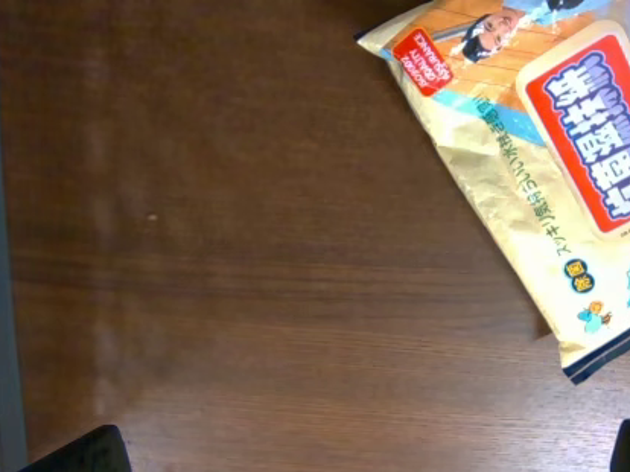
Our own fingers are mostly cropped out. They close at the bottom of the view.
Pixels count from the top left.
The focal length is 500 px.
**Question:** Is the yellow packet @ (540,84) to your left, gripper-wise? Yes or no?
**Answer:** No.

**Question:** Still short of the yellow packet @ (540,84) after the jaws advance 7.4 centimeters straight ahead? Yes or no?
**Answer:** Yes.

